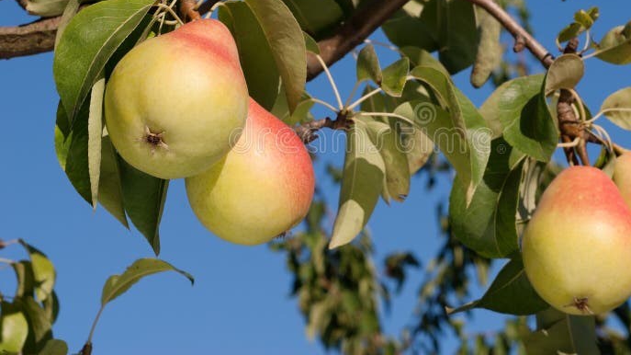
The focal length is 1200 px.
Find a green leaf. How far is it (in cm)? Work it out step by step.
Location: (455, 127)
Endpoints: (425, 66), (478, 182)
Apparent size = √((478 − 425)² + (182 − 66)²) = 128 px
True size ≈ 6.6 cm
Distance from the camera = focal length × true size ÷ apparent size = 1200 × 6.6 ÷ 128 = 61.9 cm
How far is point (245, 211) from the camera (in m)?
0.543
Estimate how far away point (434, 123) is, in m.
0.641
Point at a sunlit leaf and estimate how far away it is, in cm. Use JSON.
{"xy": [93, 45], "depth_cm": 53.2}
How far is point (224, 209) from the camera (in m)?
0.543
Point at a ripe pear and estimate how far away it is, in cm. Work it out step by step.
Location: (178, 100)
Endpoints: (138, 168), (222, 25)
Apparent size = √((222 − 138)² + (168 − 25)²) = 166 px
True size ≈ 7.0 cm
Distance from the camera = focal length × true size ÷ apparent size = 1200 × 7.0 ÷ 166 = 50.6 cm
